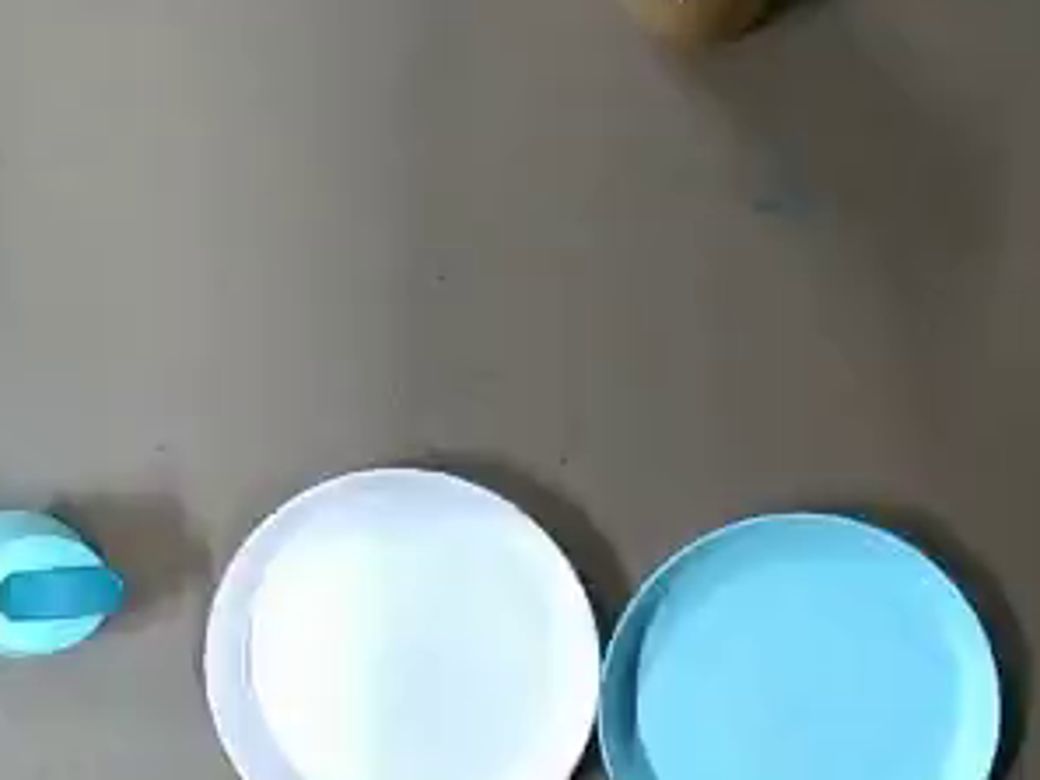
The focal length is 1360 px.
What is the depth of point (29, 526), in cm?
60.1
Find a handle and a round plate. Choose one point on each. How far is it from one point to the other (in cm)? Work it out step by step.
Handle: at (36, 596), depth ≈ 58.4 cm
Round plate: at (404, 648), depth ≈ 64.0 cm
Difference across the image ≈ 15.2 cm
Depth difference = 64.0 - 58.4 = 5.6 cm
Straight-line distance = √(difference across the image² + depth difference²) = √(15.2² + 5.6²) = 16.2 cm
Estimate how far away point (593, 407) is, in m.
0.630
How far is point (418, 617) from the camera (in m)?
0.638
